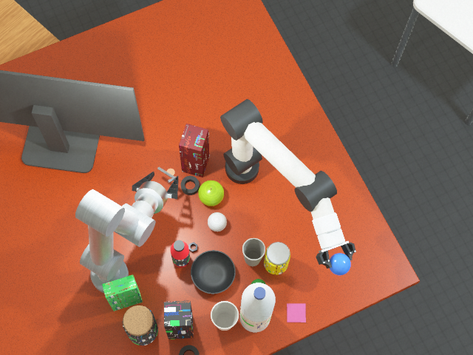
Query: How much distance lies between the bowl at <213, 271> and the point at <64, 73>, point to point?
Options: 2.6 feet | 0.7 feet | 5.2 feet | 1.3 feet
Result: 2.6 feet
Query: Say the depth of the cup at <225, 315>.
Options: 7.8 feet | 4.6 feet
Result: 7.8 feet
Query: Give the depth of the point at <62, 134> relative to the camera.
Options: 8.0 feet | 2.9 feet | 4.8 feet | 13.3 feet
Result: 8.0 feet
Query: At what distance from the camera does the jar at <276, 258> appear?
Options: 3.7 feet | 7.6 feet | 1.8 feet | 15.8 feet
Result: 7.6 feet
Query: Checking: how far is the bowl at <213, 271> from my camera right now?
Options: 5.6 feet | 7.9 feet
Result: 7.9 feet
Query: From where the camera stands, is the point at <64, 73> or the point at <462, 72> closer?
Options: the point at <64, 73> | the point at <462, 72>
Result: the point at <64, 73>
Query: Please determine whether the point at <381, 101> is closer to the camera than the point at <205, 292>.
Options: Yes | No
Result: No
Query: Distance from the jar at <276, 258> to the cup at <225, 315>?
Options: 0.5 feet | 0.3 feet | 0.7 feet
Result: 0.7 feet
